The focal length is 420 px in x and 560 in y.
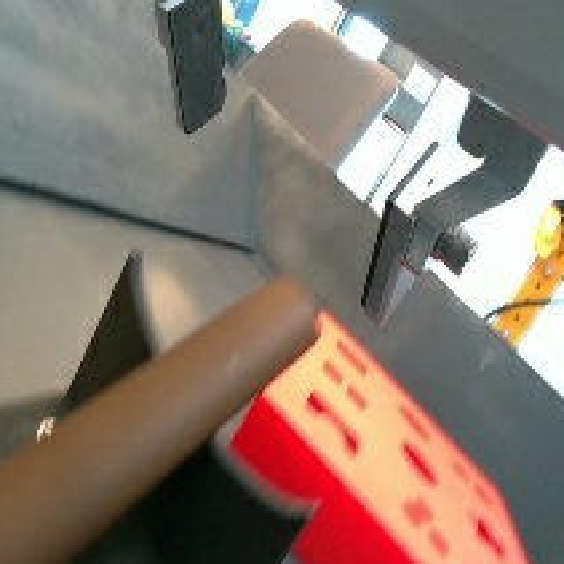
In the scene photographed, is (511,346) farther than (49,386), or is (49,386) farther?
(511,346)

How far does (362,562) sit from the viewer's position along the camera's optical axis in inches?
9.61

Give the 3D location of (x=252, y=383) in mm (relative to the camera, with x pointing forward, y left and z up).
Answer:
(173, 12, -32)

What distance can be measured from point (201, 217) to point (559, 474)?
475mm

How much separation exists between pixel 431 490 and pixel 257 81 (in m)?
1.024

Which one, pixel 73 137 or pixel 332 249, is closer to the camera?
pixel 73 137

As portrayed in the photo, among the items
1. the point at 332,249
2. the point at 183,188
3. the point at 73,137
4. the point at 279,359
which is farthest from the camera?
the point at 332,249

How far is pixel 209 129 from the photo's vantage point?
55.8cm

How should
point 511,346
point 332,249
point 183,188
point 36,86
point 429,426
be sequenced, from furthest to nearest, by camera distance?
point 332,249, point 511,346, point 183,188, point 429,426, point 36,86

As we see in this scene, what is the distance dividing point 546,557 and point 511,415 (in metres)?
0.116

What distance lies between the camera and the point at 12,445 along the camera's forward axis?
0.562ft

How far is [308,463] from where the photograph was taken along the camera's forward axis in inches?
9.72

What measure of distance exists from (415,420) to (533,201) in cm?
123.8

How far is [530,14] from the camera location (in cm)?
6.1

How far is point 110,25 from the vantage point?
0.412m

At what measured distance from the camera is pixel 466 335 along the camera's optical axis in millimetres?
542

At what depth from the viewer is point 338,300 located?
59.3cm

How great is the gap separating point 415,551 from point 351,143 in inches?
32.21

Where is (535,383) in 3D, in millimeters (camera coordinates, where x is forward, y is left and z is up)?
(511, -303, -91)

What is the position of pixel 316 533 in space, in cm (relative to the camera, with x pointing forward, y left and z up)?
(24.9, -2.0, -11.2)

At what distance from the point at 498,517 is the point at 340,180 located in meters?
0.377

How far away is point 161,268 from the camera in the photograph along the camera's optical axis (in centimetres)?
39.6

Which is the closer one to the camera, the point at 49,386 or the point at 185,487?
the point at 185,487
